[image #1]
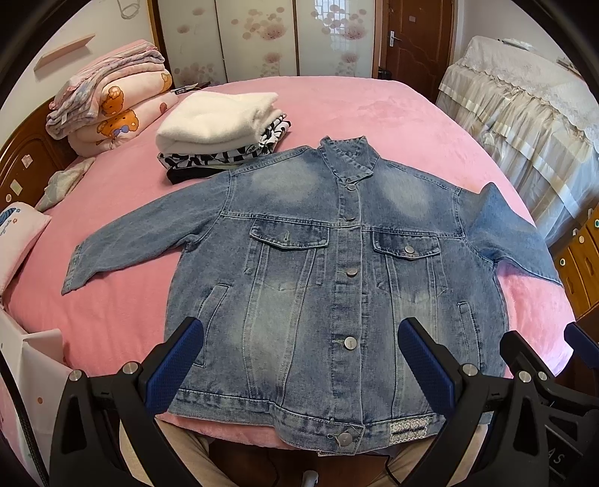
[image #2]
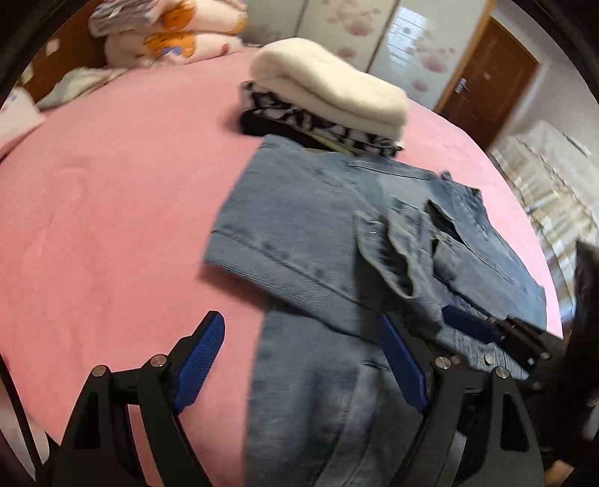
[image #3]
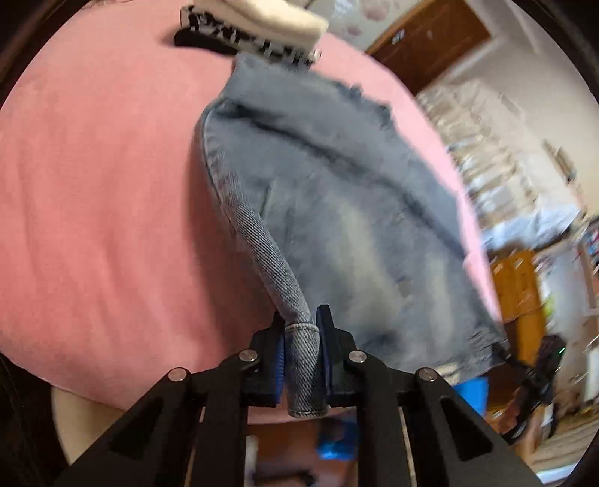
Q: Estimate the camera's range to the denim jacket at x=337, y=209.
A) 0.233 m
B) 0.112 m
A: A) 0.233 m
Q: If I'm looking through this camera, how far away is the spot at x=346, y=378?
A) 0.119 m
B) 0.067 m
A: B) 0.067 m
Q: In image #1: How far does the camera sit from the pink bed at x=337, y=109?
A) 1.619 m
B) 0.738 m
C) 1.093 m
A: B) 0.738 m
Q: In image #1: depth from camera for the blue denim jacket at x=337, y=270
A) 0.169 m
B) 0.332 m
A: B) 0.332 m
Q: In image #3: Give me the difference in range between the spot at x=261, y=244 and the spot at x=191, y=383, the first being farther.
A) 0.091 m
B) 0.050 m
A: B) 0.050 m
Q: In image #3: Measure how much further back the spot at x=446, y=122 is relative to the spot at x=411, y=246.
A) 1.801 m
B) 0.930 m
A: B) 0.930 m
